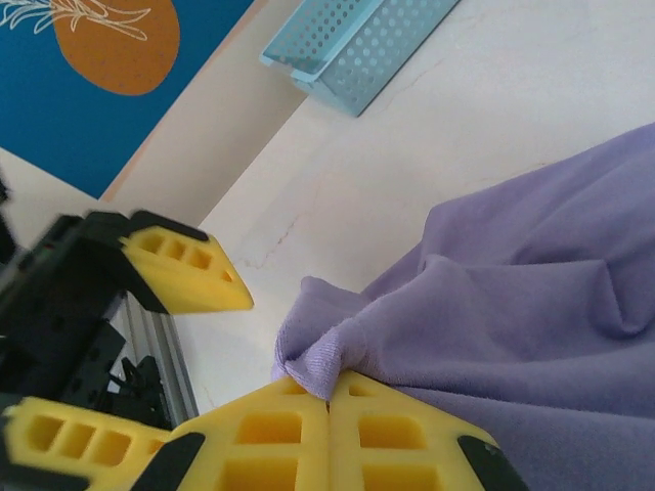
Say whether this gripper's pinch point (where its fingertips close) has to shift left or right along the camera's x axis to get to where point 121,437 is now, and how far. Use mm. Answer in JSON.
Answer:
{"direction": "left", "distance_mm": 74}

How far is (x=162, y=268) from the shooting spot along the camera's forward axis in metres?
0.190

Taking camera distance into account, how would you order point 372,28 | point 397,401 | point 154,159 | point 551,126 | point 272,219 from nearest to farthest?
point 397,401, point 551,126, point 372,28, point 272,219, point 154,159

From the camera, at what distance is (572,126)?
322mm

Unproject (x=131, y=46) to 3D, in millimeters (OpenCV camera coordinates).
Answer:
(-270, -278, 555)

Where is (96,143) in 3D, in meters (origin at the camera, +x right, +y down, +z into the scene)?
(-0.337, -0.150, 0.588)

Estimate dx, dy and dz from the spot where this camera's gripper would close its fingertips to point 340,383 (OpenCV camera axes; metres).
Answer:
(0.002, -0.005, -0.012)

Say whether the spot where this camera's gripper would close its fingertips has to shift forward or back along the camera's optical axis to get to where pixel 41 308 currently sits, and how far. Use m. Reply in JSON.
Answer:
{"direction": "forward", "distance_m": 0.075}

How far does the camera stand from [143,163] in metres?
0.633

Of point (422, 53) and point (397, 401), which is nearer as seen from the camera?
point (397, 401)

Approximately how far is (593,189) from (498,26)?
0.276 metres

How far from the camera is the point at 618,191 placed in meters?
0.235

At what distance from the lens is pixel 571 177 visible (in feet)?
0.937

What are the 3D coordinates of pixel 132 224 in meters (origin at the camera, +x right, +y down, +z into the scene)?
(-0.094, -0.010, 0.195)

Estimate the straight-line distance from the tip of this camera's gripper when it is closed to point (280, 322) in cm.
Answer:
33.9

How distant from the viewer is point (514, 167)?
33.9 centimetres

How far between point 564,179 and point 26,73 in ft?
2.062

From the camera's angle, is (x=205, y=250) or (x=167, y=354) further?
(x=167, y=354)

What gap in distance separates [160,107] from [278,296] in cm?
36.8

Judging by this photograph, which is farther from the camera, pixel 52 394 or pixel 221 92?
pixel 221 92

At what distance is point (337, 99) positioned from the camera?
492mm

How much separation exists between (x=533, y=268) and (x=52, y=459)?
0.235m

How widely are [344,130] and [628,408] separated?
428 mm

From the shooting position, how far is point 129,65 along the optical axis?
1.853 feet

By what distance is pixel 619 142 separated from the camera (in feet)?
0.939

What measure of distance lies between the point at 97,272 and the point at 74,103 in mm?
476

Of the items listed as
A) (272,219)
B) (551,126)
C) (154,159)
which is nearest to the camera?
(551,126)
